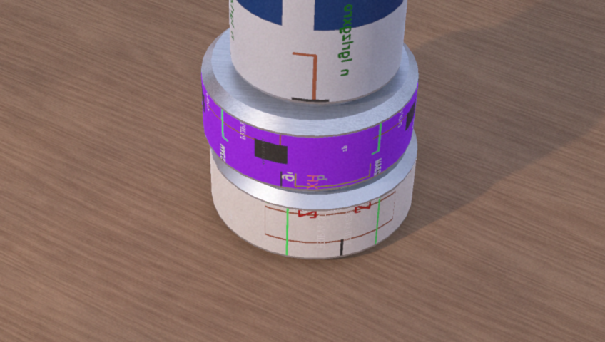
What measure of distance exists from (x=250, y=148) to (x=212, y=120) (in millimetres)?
22

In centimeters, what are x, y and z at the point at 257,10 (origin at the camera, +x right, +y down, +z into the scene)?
(-1.6, -5.6, 40.4)

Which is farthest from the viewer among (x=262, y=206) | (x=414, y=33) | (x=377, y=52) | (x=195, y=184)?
(x=414, y=33)

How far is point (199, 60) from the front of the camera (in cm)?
56.8

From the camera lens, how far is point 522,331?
43.8cm

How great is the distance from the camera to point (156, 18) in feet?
1.954

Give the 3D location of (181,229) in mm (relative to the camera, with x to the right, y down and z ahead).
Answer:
(-50, 24, 476)

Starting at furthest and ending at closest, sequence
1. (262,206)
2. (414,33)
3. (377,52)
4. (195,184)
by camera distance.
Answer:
(414,33) → (195,184) → (262,206) → (377,52)

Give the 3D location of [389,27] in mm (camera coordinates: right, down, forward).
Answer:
(31, -51, 413)

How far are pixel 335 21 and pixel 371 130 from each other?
49 mm

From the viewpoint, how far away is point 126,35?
58.3 centimetres

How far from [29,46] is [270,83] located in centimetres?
19.9

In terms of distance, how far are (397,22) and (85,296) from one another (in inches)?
6.27

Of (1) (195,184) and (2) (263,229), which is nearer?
(2) (263,229)

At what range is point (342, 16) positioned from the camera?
0.397 meters

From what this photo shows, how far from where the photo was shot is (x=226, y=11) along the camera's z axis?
60.2 centimetres

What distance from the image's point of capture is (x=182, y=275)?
45.6 centimetres

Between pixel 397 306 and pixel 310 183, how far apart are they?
59 mm

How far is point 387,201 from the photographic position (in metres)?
0.454

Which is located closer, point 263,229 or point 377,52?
point 377,52

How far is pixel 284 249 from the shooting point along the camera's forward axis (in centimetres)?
45.7

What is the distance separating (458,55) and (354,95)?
0.168 metres
